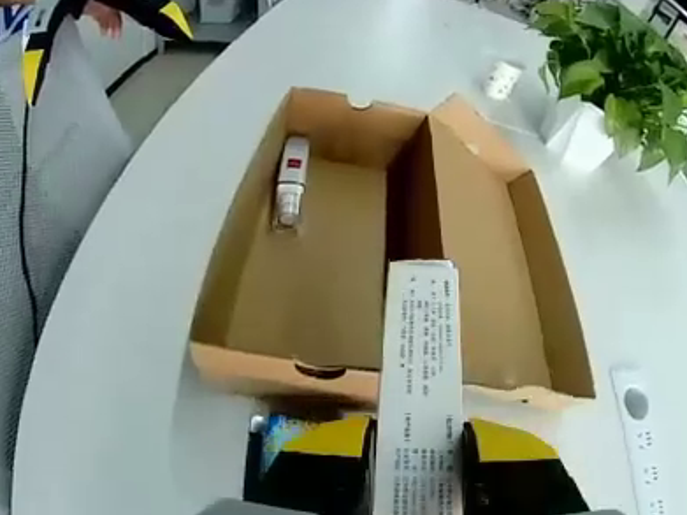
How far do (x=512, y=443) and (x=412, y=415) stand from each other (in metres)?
0.032

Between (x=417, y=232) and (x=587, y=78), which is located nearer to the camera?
(x=417, y=232)

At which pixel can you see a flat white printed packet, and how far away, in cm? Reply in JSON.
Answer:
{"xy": [419, 419], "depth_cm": 10.3}

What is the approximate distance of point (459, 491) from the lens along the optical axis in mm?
88

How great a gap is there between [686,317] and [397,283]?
553mm

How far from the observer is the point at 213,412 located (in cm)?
24.9

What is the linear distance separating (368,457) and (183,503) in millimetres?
204

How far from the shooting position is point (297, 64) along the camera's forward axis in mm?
585

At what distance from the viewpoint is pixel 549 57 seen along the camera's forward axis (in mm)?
556

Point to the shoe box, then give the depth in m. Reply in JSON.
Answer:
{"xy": [369, 261], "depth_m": 0.354}

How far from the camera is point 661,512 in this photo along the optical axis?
0.674ft

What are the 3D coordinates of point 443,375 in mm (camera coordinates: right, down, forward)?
(31, 38, 112)

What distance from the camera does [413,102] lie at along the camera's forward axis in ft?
1.848

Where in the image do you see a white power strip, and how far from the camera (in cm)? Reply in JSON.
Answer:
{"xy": [642, 445], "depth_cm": 25.6}

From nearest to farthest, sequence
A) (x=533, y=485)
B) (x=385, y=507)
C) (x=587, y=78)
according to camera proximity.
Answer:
(x=533, y=485) → (x=385, y=507) → (x=587, y=78)

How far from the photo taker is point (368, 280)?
34.0 cm

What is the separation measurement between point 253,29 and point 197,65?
1657mm

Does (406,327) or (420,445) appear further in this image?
(406,327)

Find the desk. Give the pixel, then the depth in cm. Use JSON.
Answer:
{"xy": [125, 373], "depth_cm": 25.2}

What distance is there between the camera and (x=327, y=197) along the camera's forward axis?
39.5cm

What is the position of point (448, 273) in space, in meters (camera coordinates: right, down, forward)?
(0.040, 0.006, 0.137)
